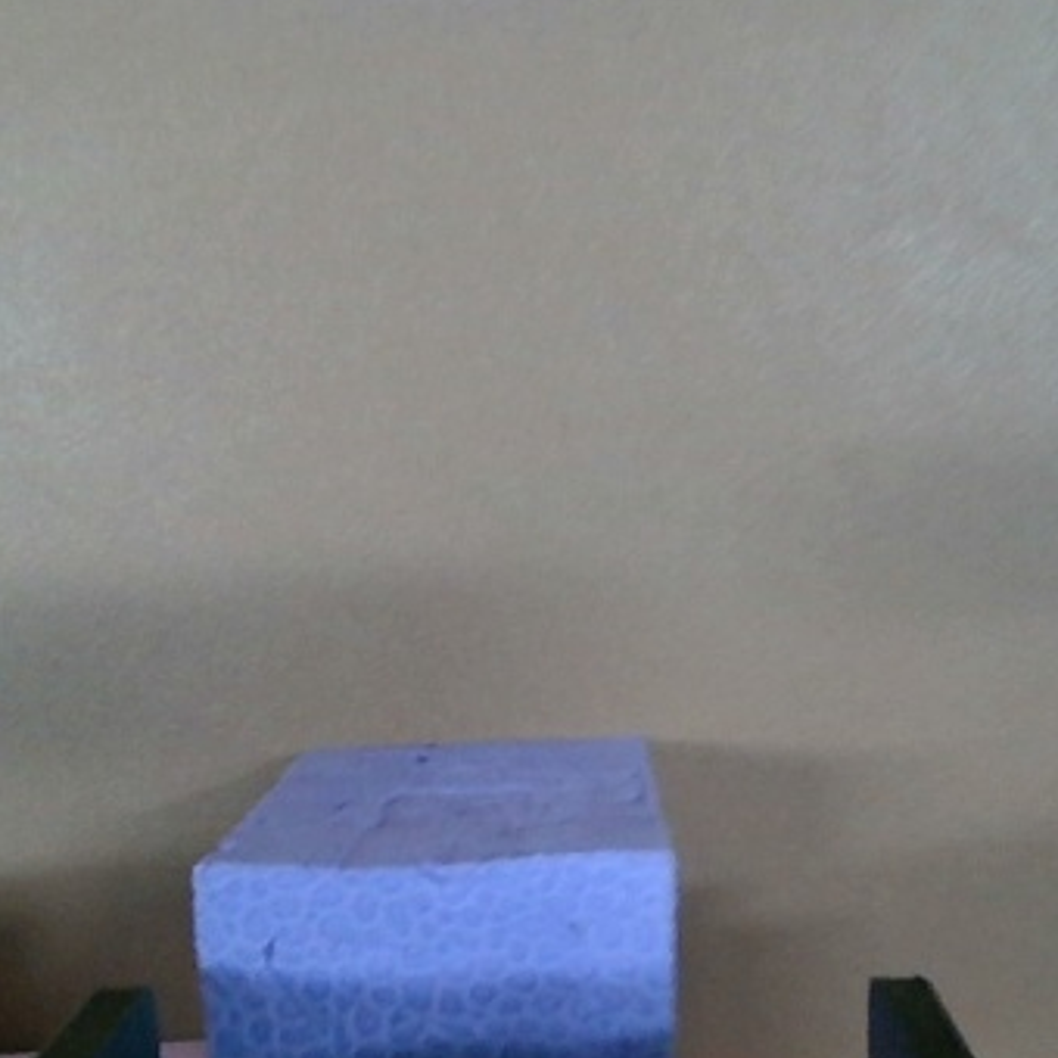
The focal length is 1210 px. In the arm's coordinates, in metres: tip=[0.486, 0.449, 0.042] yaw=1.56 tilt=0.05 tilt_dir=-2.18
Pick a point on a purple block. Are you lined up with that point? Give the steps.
Purple block: at (440, 1003)
Spot straight below the gripper: (519, 997)
Error right in the image ≈ -0.007 m
Error up in the image ≈ 0.008 m
Image right, in the arm's axes = (cos(yaw), sin(yaw)) = (cos(1.56), sin(1.56)) = (0.011, 1.000)
Image up, in the arm's axes = (-sin(yaw), cos(yaw)) = (-1.000, 0.011)
Move = error right × image right + error up × image up = -0.007 × (0.011, 1.000) + 0.008 × (-1.000, 0.011) = (-0.008, -0.007) m
Goal = tip + move = (0.486, 0.449) + (-0.008, -0.007) = (0.478, 0.442) m
Length of the move = √((-0.008)² + (-0.007)²) = 0.011 m
Lined up (within 0.02 m)? 0.011 < 0.02, so yes
